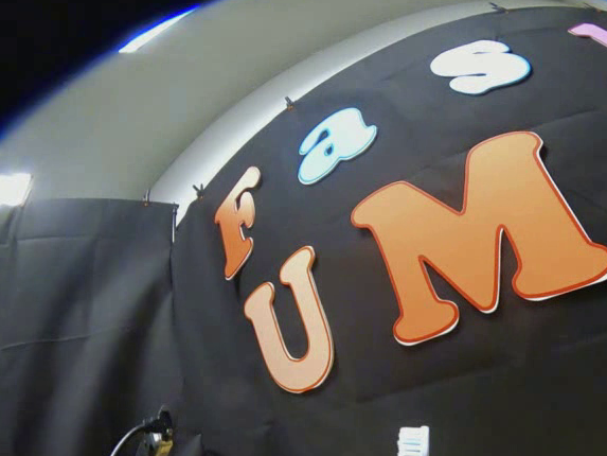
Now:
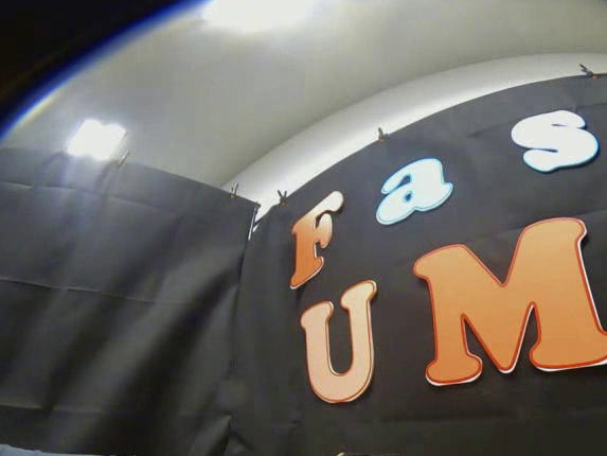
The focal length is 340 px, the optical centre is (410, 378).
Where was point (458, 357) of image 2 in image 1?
[427, 307]
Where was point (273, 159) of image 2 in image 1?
[186, 159]
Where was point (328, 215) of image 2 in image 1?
[248, 193]
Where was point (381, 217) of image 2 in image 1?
[305, 178]
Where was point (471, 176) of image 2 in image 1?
[395, 113]
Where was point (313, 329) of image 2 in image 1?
[258, 317]
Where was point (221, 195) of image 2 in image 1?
[134, 205]
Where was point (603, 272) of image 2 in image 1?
[574, 180]
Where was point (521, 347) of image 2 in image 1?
[500, 278]
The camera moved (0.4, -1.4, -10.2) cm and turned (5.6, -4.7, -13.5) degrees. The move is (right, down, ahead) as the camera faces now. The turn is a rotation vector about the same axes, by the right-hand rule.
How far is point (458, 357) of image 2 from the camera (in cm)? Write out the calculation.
In image 1: (427, 307)
Lens distortion: too large to triangulate
Depth by eye ≈ 60.6 cm
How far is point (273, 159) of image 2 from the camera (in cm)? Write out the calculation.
In image 1: (186, 159)
Lens distortion: too large to triangulate
Depth by eye ≈ 149.8 cm
